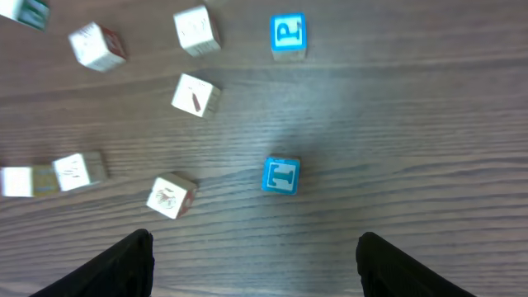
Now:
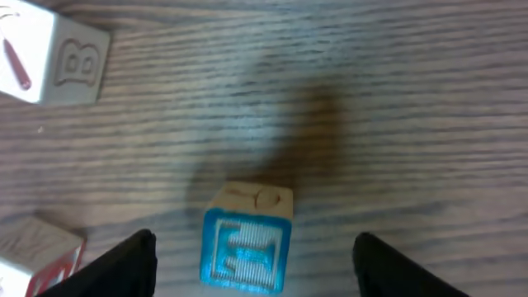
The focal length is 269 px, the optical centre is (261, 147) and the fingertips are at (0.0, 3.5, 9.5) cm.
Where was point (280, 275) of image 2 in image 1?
[294, 186]
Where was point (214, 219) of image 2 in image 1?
[269, 162]
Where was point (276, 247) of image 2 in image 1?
[293, 174]
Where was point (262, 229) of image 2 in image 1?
[287, 166]
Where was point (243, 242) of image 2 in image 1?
[279, 172]
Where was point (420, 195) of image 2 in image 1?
[358, 161]
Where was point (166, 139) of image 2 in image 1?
[241, 136]
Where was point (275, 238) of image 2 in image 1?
[292, 169]
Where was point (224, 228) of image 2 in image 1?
[272, 166]
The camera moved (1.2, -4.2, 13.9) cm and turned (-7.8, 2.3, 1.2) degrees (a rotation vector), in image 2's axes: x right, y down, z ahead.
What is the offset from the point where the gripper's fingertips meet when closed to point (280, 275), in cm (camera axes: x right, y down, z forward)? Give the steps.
In image 1: (294, 186)
Lens distortion: small
Corrected for the turn = (294, 186) rotated by (7.8, -2.3, -1.2) degrees = (283, 148)
Shift in y = 148 - 275 = -127 px
Pixels from centre = 148 - 147 = 1 px
Depth = (focal length × move down - pixels from centre × move ahead) / shift = (269 × (-4.2) - 1 × 13.9) / (-127) = (-1129.8 - 13.9) / (-127) = -1143.7 / (-127) = 9.0 cm
Right of the camera = (x - centre x) × depth / focal length = (280 - 261) × 9.0 / 269 = 0.6 cm
Down from the camera = (y - centre y) × depth / focal length = (275 - 147) × 9.0 / 269 = 4.3 cm
Offset = (right, down, depth) - fingertips = (0.6, 4.3, 9.0) - (0.0, 3.5, 9.5) = (0.6, 0.8, -0.5) cm
Would the fingertips close on that exact spot? yes
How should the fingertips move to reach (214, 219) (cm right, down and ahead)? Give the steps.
In image 1: (269, 162)
Lens distortion: small
Corrected for the turn = (269, 162) rotated by (7.8, -2.3, -1.2) degrees = (258, 125)
Shift in y = 125 - 219 = -94 px
Pixels from centre = 125 - 147 = -22 px
Depth = (focal length × move down - pixels from centre × move ahead) / shift = (269 × (-4.2) - (-22) × 13.9) / (-94) = (-1129.8 - (-305.8)) / (-94) = -824 / (-94) = 8.8 cm
Right of the camera = (x - centre x) × depth / focal length = (214 - 261) × 8.8 / 269 = -1.5 cm
Down from the camera = (y - centre y) × depth / focal length = (219 - 147) × 8.8 / 269 = 2.4 cm
Offset = (right, down, depth) - fingertips = (-1.5, 2.4, 8.8) - (0.0, 3.5, 9.5) = (-1.5, -1.1, -0.7) cm
Would the fingertips close on that exact spot? maybe
